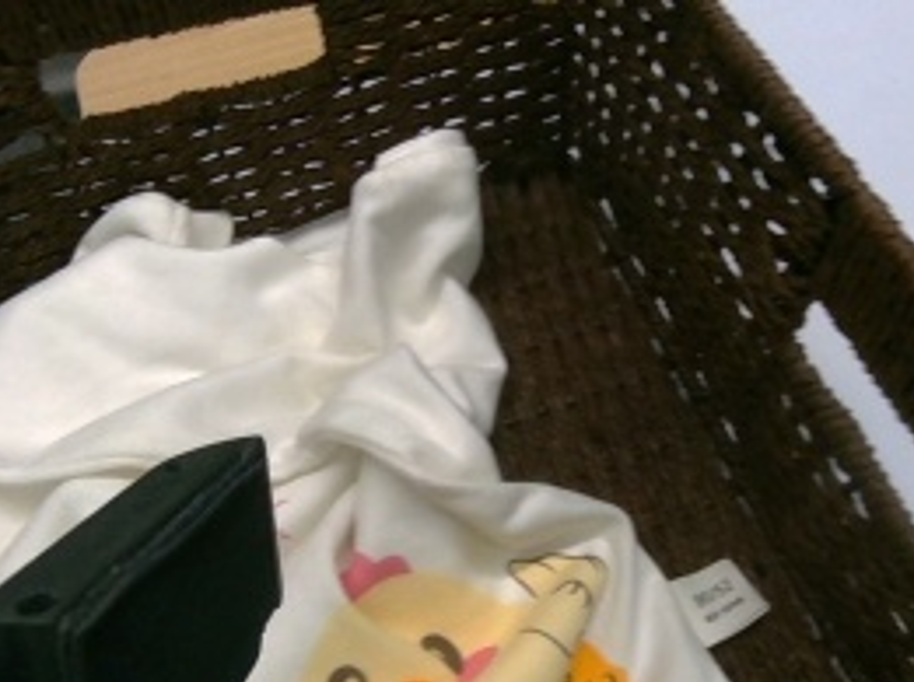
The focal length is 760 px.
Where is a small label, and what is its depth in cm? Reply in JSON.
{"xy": [716, 592], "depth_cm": 22.4}
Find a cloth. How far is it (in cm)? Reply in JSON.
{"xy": [478, 596], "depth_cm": 20.8}
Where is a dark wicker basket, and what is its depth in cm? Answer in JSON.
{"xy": [688, 218], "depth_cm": 22.3}
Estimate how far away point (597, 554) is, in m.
0.216
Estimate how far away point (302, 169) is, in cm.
26.7
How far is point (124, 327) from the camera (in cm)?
22.4
